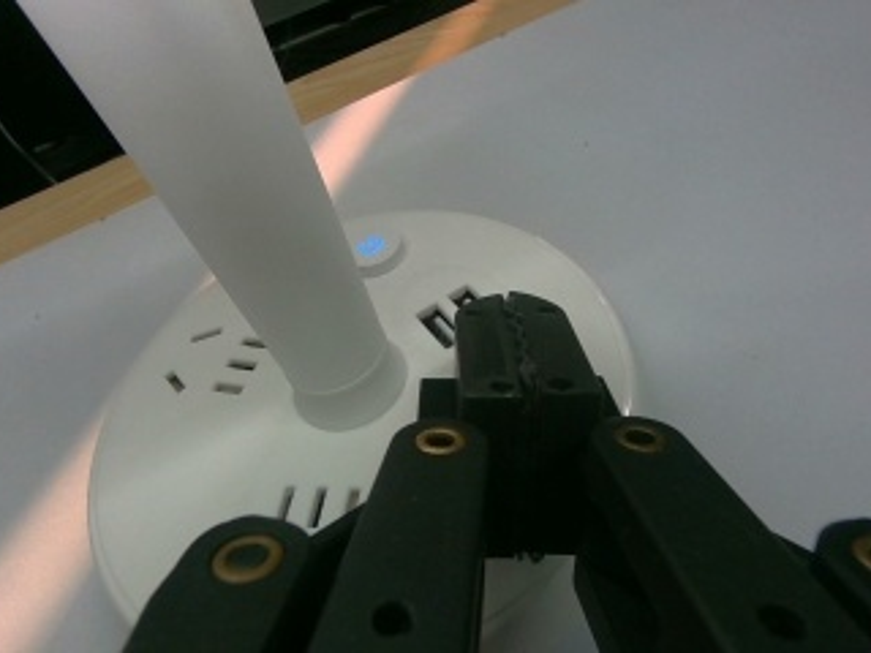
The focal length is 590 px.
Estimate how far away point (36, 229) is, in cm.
28.8
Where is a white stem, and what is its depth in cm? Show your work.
Position in the image: (240, 191)
Edges: (178, 223), (303, 137)
Size in the image = sqrt((303 - 178)^2 + (223 - 137)^2) = 152 px
Physical size ≈ 2.1 cm
Distance from the camera = focal length * physical size / size in the image = 590 * 2.1 / 152 = 8.2 cm
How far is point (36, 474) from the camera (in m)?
0.17
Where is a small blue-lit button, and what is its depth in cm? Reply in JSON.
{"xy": [374, 248], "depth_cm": 15.0}
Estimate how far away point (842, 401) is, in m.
0.13
